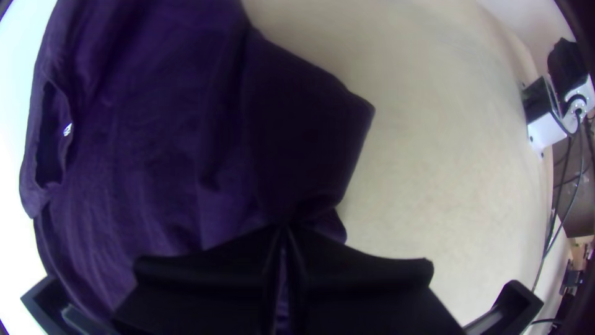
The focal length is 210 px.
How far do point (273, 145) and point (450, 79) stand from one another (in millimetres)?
180

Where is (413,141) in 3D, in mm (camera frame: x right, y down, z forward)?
(97, -22, 136)

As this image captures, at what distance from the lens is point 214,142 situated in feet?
0.474

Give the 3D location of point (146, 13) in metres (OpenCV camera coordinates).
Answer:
(-0.189, -0.221, 0.190)

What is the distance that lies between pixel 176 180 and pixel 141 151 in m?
0.050

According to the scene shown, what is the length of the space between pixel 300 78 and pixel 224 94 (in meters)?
0.059

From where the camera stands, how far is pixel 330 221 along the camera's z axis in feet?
0.429

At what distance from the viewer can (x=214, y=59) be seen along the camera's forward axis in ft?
0.531

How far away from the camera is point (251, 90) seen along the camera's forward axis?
14.9 cm

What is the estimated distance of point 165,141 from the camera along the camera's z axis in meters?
0.155

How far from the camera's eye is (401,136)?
0.138 m

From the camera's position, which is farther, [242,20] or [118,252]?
[242,20]

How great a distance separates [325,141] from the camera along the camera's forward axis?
0.140m

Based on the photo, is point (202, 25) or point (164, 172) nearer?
point (164, 172)

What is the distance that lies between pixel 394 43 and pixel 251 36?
132 mm

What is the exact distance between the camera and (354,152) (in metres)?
0.138

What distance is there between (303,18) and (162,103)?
0.510 ft

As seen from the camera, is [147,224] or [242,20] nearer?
[147,224]

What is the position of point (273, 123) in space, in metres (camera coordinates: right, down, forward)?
(-0.006, -0.033, 0.144)

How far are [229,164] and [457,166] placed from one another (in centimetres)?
17.5

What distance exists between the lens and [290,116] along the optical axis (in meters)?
0.144
